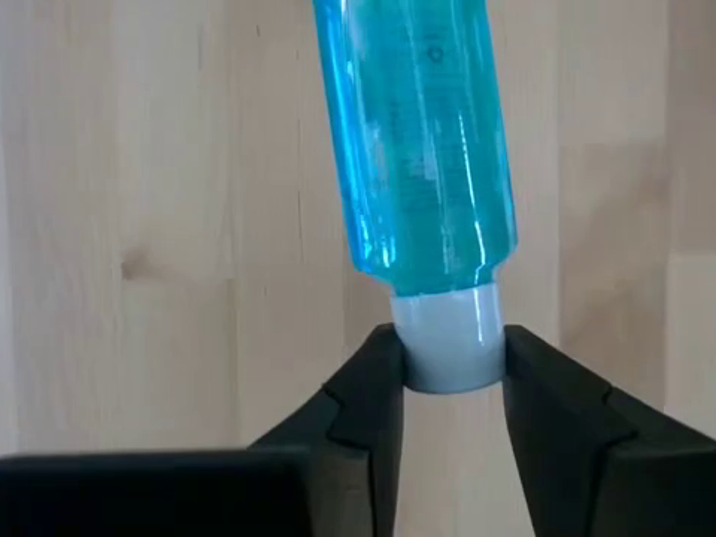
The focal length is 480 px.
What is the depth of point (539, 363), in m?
0.084
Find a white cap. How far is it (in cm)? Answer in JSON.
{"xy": [448, 322], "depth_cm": 9.0}
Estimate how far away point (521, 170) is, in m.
0.206
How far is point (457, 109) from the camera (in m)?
0.089
